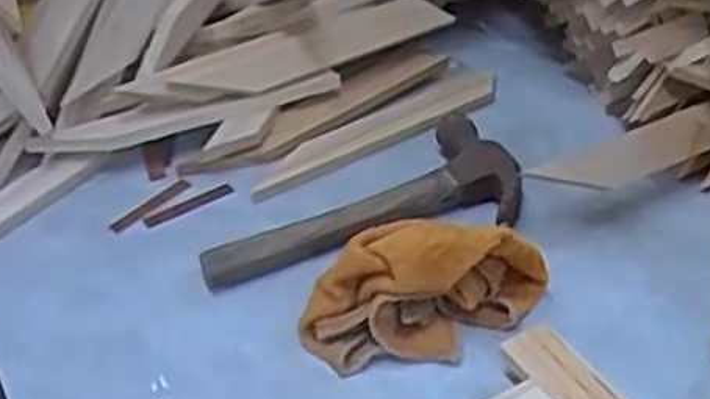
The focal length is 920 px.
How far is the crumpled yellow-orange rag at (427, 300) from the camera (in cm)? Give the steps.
Opposite edges: (301, 314), (548, 285)
True span across the view ≈ 12.6 cm
Span in the image = sqrt((548 - 301)^2 + (314 - 285)^2) = 249 px
Distance = focal length * true span / span in the image = 920 * 12.6 / 249 = 46.6 cm
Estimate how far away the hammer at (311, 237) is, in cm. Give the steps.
Opposite edges: (200, 253), (521, 184)
True span across the view ≈ 19.3 cm
Span in the image = sqrt((521 - 200)^2 + (253 - 184)^2) = 328 px
Distance = focal length * true span / span in the image = 920 * 19.3 / 328 = 54.1 cm
